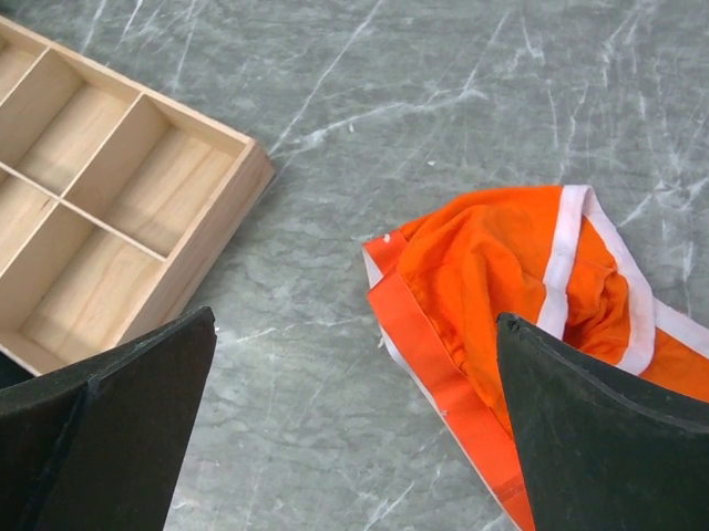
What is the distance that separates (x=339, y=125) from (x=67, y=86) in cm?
26.0

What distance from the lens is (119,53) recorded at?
1.560ft

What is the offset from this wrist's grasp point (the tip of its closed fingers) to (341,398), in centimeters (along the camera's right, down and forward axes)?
(-0.8, 8.0, 20.4)

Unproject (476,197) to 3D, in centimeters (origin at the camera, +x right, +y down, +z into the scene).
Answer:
(9.6, -5.3, 37.3)

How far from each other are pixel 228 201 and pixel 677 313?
0.334 meters

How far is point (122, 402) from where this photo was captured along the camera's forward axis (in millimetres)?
97

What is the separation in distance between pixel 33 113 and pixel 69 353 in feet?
0.724

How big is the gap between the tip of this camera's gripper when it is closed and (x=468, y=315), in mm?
175

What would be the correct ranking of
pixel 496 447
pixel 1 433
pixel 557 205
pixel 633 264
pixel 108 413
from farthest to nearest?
pixel 557 205, pixel 633 264, pixel 496 447, pixel 108 413, pixel 1 433

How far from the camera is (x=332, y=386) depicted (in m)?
0.357

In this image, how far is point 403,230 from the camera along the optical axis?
1.225 ft

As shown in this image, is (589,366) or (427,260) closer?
(589,366)

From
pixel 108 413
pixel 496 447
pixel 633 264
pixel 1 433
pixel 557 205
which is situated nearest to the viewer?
pixel 1 433

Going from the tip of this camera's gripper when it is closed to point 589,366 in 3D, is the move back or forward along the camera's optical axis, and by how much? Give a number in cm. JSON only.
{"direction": "back", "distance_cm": 5.4}

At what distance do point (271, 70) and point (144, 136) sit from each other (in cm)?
12.9

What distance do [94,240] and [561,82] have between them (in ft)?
1.385

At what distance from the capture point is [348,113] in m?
0.423

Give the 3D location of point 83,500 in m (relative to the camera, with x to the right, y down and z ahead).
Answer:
(-0.047, 0.041, 0.085)

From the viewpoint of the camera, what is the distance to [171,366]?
0.395 feet

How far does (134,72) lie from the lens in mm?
466

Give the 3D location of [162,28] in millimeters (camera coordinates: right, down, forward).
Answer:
(-190, -236, 478)

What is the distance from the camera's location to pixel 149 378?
10.9 centimetres

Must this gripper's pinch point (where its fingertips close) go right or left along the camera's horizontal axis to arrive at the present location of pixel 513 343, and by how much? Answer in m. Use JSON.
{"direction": "right", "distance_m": 0.044}

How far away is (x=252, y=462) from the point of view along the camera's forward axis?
348mm

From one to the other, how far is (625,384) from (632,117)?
380mm

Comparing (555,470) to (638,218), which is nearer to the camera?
(555,470)

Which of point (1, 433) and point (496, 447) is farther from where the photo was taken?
point (496, 447)
